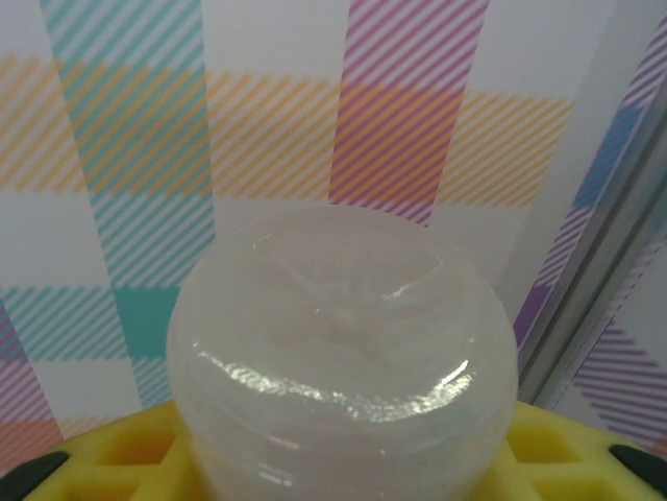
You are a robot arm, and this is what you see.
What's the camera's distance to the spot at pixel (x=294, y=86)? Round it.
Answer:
27 cm
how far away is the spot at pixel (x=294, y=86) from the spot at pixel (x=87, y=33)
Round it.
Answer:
12 cm
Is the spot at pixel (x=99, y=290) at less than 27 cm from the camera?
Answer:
no
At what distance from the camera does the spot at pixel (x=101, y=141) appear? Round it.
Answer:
27 cm
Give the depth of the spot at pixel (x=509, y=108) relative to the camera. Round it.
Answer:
30 cm
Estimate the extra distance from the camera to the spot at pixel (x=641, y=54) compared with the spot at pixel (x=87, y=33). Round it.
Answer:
5 cm
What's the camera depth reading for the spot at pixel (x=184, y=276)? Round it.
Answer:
34 cm
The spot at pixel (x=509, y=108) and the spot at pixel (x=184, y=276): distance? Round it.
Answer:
28 cm
